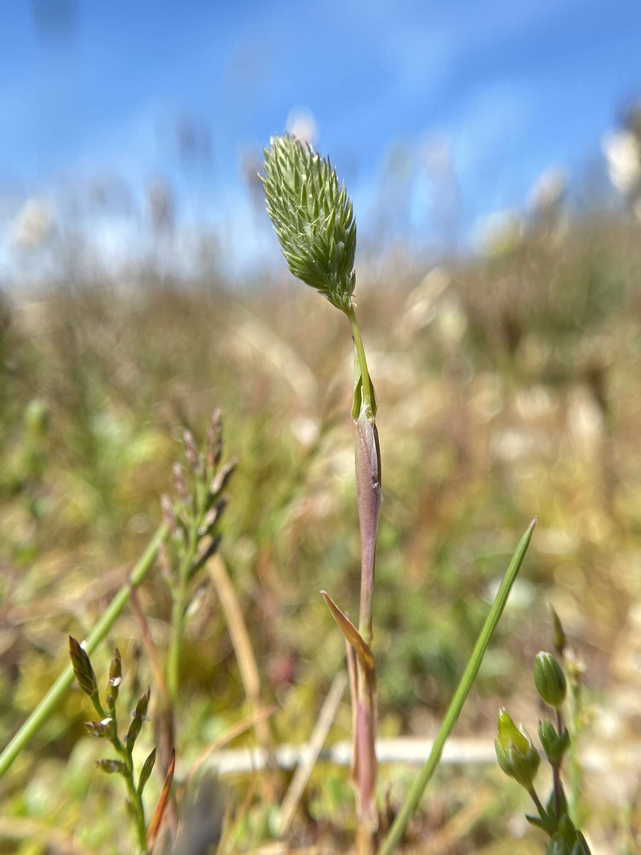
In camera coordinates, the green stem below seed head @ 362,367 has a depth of 2.5in.
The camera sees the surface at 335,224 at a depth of 2.5in.
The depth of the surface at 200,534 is 3.5in.
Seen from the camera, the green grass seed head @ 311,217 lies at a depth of 2.5in.
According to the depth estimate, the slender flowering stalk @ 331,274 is 2.6in from the camera.
